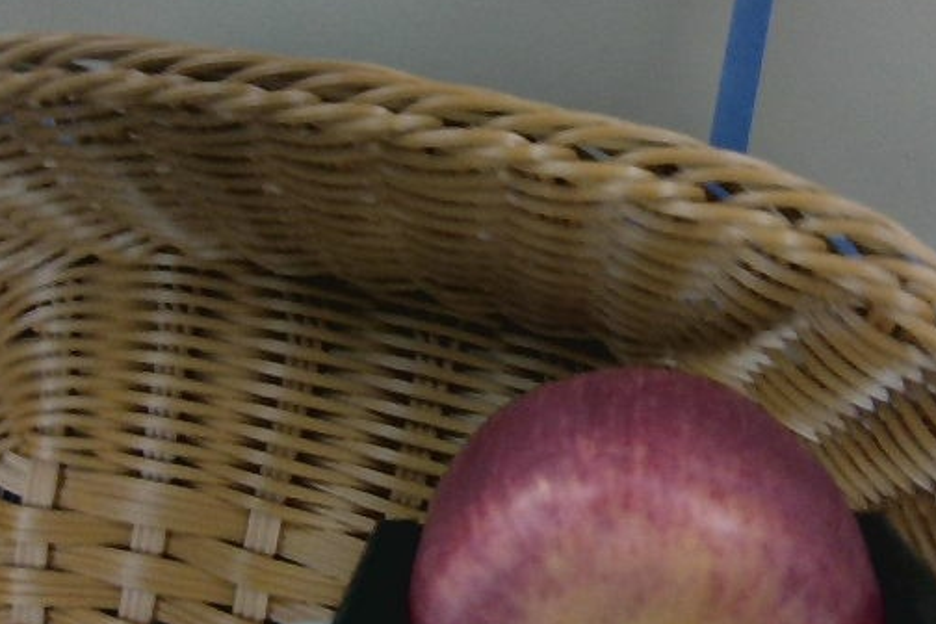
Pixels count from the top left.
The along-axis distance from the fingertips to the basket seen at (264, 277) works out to sixty-seven millimetres.
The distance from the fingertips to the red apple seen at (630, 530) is forty millimetres.
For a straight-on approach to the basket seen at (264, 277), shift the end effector eighty-nine millimetres to the left and forty-one millimetres up.
